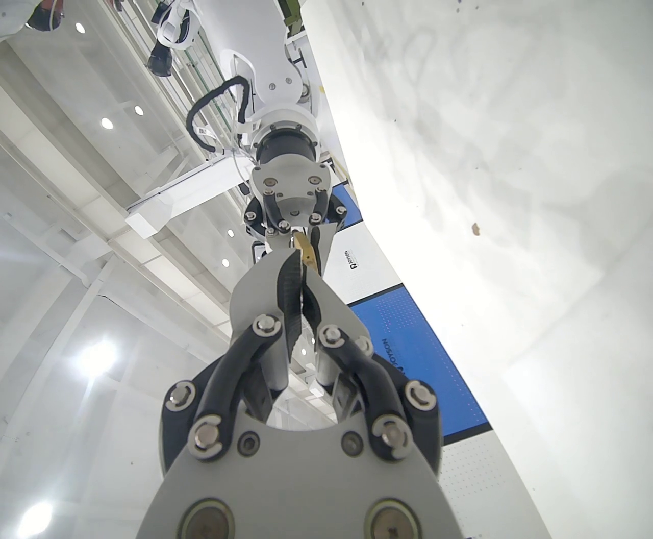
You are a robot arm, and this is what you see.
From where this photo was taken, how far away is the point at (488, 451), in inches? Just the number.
62.0
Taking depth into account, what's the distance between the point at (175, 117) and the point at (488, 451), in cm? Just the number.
703.4
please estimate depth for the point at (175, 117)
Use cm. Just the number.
503.0
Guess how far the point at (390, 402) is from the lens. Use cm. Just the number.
6.7
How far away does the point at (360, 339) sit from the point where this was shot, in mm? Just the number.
90
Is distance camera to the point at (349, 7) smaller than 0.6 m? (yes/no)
yes
